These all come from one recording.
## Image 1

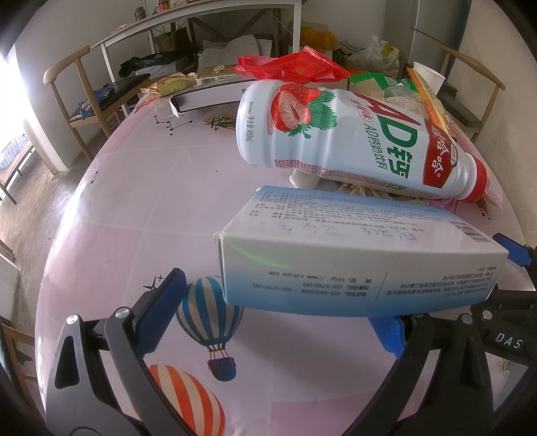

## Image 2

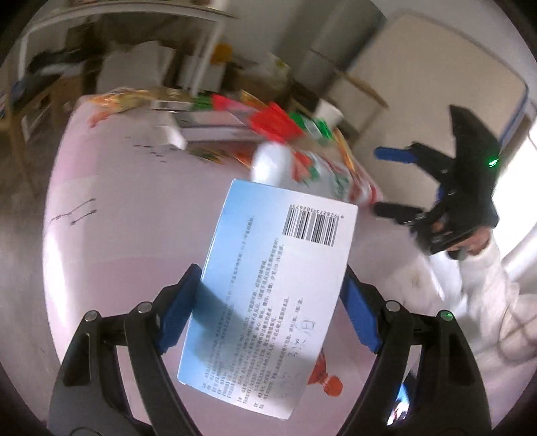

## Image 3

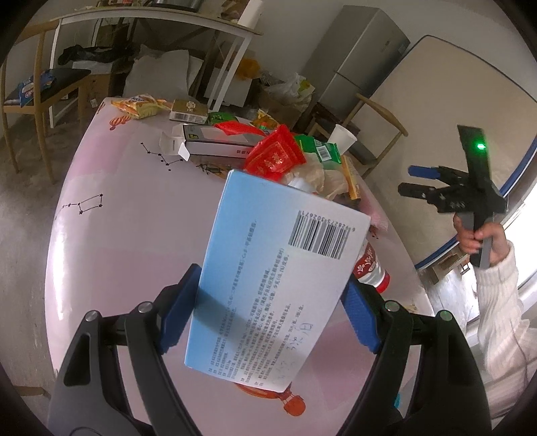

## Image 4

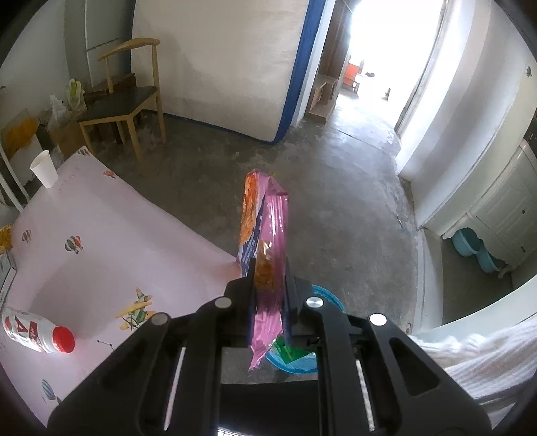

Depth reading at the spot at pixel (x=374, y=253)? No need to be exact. It's 902mm away.
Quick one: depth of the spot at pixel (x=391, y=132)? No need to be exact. Close to 1877mm.
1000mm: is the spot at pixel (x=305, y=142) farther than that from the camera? yep
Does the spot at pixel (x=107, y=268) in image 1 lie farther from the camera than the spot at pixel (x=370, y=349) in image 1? yep
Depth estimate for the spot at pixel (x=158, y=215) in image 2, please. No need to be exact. The camera is 186mm from the spot at pixel (x=158, y=215) in image 2.
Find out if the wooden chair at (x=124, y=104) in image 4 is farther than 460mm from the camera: yep
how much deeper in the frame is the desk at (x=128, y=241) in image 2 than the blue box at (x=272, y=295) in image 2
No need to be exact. Roughly 62mm.
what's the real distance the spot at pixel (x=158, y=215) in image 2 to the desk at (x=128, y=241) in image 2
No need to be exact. Close to 43mm.
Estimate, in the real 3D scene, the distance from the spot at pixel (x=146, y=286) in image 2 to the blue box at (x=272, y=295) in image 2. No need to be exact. Just about 115mm.
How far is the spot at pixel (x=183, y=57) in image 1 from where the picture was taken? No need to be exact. I'd say 675mm.
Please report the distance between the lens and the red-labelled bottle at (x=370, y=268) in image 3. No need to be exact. Somewhere near 227mm.
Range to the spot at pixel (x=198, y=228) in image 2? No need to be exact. I'd say 200mm.
